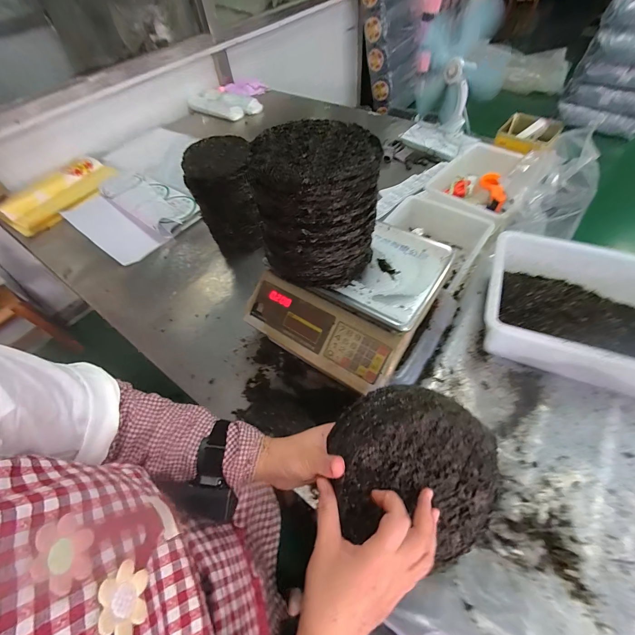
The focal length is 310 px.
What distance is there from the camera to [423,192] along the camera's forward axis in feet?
3.815

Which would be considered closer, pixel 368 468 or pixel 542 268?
pixel 368 468

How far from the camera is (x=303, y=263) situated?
1.727 ft

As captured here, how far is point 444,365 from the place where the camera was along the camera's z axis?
60.0 centimetres

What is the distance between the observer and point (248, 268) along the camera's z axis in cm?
106.3

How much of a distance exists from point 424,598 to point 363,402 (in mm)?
296

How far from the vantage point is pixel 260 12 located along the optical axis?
200.6 cm

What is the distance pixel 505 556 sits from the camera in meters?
0.426

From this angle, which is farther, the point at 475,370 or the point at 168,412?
the point at 475,370

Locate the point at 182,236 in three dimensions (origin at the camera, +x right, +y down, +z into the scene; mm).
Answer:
(-495, -294, 1118)

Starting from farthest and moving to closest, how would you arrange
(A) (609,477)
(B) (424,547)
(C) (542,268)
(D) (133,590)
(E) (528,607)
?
(C) (542,268) → (A) (609,477) → (E) (528,607) → (B) (424,547) → (D) (133,590)

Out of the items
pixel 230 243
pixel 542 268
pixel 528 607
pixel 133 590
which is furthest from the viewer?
pixel 230 243

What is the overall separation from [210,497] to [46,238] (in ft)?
4.410

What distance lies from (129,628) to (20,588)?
7.0 centimetres

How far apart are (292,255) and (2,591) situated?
45.6 centimetres

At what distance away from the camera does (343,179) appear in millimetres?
422

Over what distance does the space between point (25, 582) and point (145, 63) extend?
200.0 cm

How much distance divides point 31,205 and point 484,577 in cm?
192.4

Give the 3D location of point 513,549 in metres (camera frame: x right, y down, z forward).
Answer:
(0.274, 0.325, 0.429)

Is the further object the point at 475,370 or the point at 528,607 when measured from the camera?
the point at 475,370

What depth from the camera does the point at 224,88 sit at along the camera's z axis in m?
1.749

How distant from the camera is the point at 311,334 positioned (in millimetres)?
594

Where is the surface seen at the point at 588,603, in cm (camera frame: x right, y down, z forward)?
(34.8, 36.8, 39.4)
